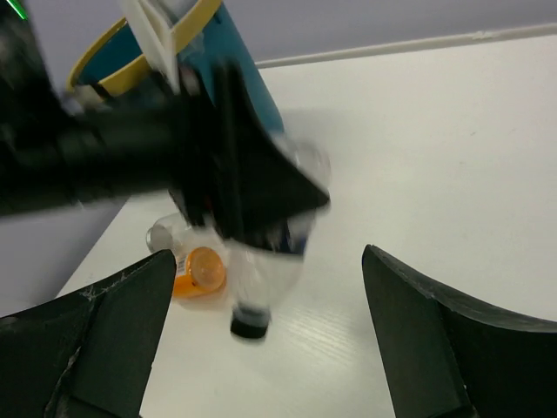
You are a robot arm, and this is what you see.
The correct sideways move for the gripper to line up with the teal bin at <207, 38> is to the left.
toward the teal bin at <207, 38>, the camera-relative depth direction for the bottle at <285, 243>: farther
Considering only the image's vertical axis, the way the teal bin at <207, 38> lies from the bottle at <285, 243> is up.
